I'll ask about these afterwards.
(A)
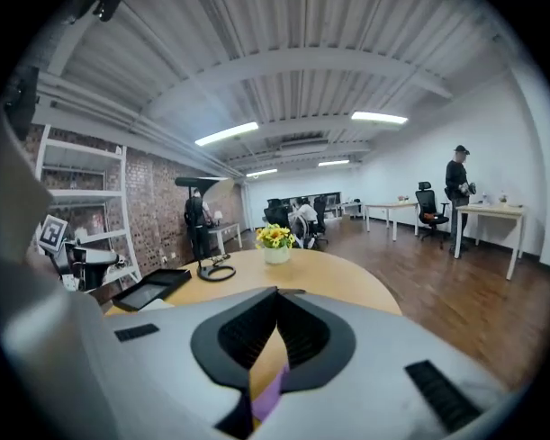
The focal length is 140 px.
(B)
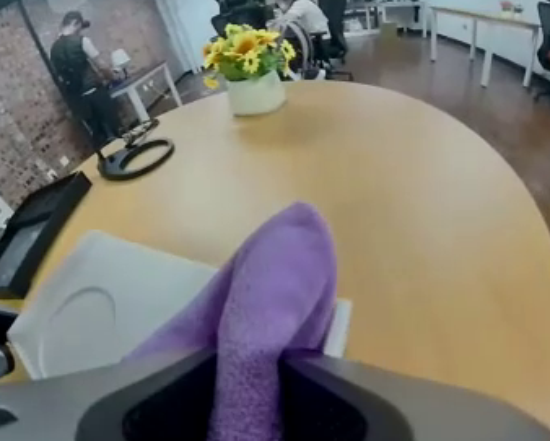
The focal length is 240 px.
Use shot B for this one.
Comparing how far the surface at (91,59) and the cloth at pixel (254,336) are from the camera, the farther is the surface at (91,59).
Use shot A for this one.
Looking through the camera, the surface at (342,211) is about 17.6 ft away.
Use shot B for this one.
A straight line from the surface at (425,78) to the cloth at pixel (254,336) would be 10.9 ft long.
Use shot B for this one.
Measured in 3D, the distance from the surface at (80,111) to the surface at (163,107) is 5.5 ft.
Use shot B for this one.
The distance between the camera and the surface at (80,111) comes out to 6.3 ft.
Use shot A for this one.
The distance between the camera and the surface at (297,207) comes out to 9.9 ft.
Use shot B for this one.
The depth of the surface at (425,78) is 7.8 ft.
